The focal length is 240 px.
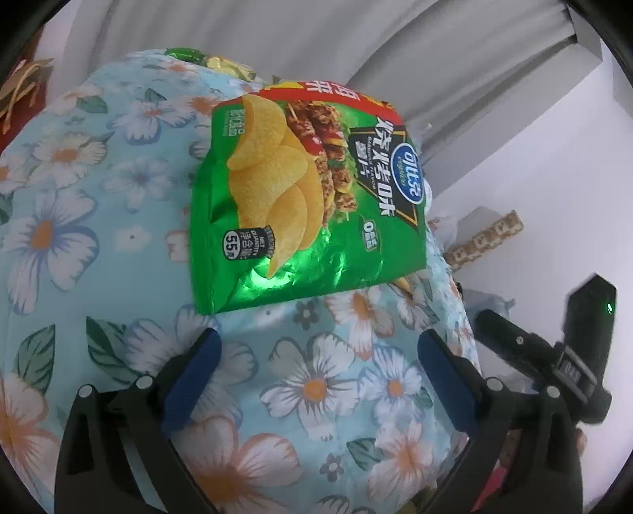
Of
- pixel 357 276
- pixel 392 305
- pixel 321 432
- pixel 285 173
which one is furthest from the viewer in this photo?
pixel 392 305

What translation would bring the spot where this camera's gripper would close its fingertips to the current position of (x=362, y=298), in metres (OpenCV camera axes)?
(0.035, -0.010, 0.048)

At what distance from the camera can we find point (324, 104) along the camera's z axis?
14.2 centimetres

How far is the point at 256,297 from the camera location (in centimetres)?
11.7

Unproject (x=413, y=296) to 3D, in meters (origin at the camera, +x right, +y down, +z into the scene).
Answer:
(0.095, 0.031, 0.225)

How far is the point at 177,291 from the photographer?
4.01 inches

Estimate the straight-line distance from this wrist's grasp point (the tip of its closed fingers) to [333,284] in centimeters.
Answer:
2.8

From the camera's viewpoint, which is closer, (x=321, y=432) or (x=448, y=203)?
(x=321, y=432)

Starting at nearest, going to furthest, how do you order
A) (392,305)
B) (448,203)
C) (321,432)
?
(321,432), (392,305), (448,203)

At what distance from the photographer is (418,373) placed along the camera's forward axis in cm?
16.8

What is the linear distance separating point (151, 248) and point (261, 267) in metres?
0.06

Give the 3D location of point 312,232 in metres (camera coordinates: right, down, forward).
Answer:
(-0.002, -0.018, 0.132)

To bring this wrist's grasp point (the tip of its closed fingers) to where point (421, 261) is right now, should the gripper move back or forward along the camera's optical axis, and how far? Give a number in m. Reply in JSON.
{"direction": "forward", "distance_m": 0.071}

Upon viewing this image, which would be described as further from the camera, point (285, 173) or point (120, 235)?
point (285, 173)

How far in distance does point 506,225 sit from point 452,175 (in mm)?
571

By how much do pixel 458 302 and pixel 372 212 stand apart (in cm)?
24.6

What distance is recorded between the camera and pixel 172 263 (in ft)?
0.35

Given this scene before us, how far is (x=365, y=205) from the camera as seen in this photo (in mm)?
157

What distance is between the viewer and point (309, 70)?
0.86m

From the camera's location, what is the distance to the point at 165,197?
0.12 meters

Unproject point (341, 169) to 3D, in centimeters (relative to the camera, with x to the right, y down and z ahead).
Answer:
(1.6, -6.1, 14.7)

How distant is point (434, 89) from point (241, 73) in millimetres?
1416

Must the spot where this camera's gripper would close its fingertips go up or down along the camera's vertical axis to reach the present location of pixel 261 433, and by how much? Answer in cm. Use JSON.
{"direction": "down", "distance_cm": 4.1}

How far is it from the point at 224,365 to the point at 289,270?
0.06m

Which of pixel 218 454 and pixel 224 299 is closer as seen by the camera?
pixel 218 454

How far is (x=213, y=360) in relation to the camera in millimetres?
91

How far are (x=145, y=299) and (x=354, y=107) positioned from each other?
18.1cm
